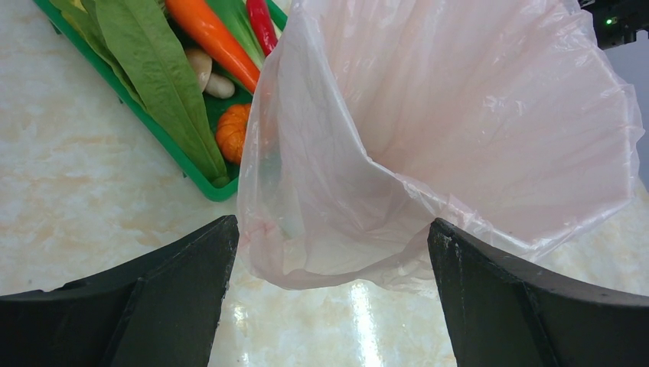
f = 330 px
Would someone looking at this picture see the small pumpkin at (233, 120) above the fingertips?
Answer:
yes
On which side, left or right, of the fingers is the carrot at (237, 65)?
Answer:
left
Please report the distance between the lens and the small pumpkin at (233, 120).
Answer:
388 millimeters
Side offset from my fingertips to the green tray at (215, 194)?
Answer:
120 millimeters to the left
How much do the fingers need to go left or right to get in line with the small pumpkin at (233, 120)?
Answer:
114 millimeters to the left
